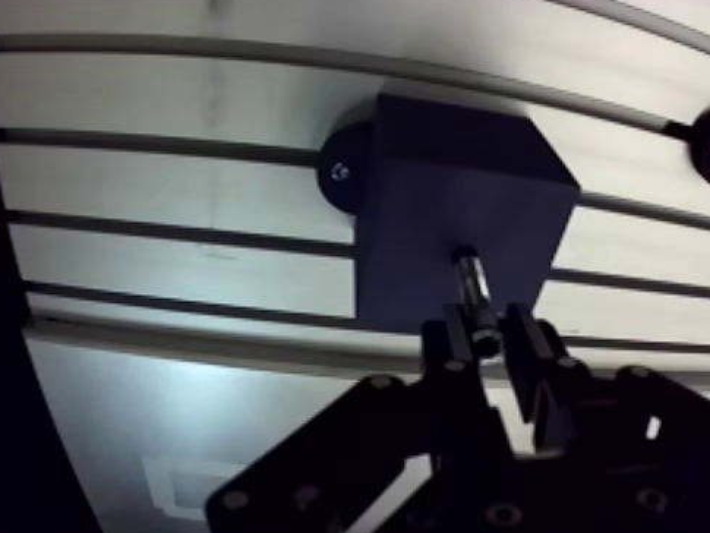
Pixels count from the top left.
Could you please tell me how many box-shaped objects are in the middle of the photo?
There is one box-shaped object in the middle.
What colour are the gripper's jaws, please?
Black or very dark
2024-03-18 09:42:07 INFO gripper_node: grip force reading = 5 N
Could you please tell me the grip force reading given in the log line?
The grip force reading is 5 N.
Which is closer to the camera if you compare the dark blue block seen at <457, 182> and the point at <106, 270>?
The dark blue block seen at <457, 182>
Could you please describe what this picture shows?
A gripper's dark jaws are closed around a small shiny cylindrical piece in front of a dark box-shaped object, with long thin rods running across a pale background.
